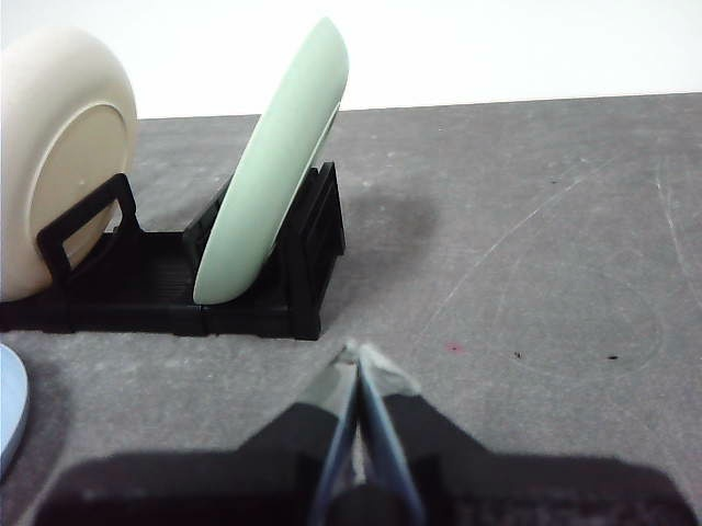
the plate at (289,134) major axis length (centimetres): 17.2
